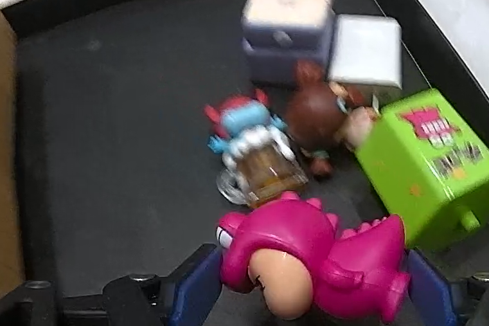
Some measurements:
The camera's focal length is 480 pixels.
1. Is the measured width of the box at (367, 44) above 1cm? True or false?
true
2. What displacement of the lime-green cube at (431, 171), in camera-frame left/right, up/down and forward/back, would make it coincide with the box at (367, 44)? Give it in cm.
left by 1.4cm, up by 5.6cm, forward by 6.8cm
